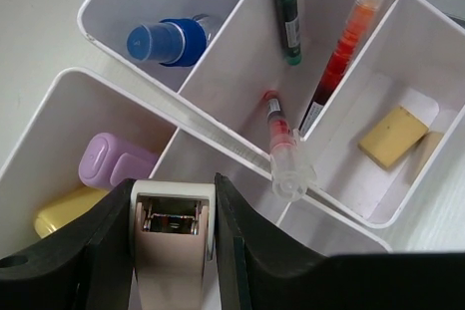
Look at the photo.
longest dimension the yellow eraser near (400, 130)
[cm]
My estimate is 3.3 cm.

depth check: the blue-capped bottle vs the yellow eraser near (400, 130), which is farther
It would be the yellow eraser.

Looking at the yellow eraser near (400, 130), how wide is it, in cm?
That'd be about 2.1 cm.

